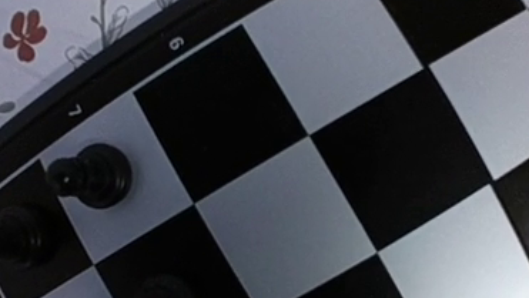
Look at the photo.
need width of the black pawn at (94, 177)
[cm] Digits only. Answer: 1.5
I'd like the distance from the camera to the black pawn at (94, 177). [cm] Digits only. Answer: 10.5
